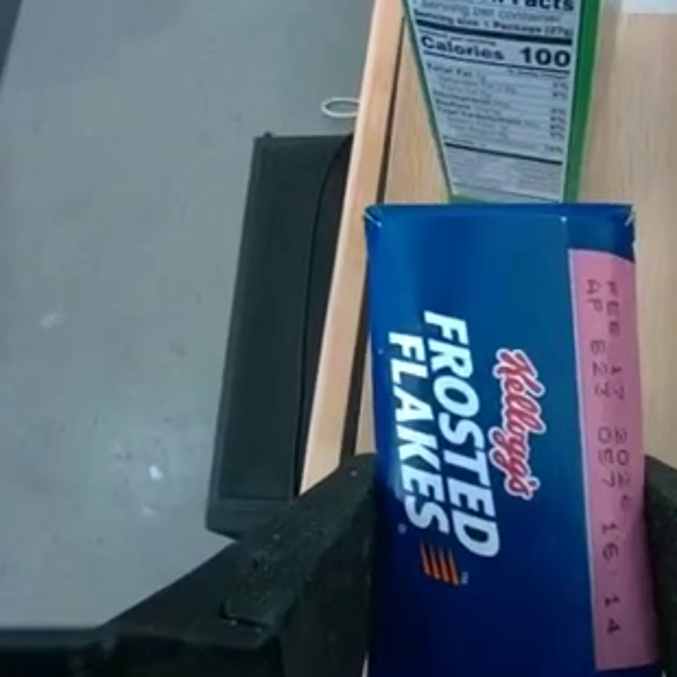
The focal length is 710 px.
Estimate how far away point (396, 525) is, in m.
0.09
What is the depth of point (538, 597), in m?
0.09
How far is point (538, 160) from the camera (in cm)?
19.5
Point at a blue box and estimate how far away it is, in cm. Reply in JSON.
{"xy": [501, 485], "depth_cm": 8.9}
